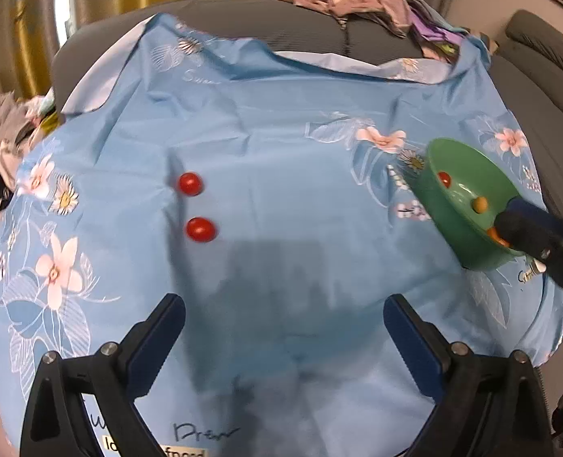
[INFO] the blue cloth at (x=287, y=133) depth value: 30.1 centimetres.
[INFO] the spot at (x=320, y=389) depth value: 14.8 centimetres.
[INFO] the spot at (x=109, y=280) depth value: 18.6 centimetres.
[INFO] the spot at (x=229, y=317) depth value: 18.8 centimetres.
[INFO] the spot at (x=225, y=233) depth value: 23.3 centimetres.
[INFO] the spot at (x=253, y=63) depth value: 42.0 centimetres.
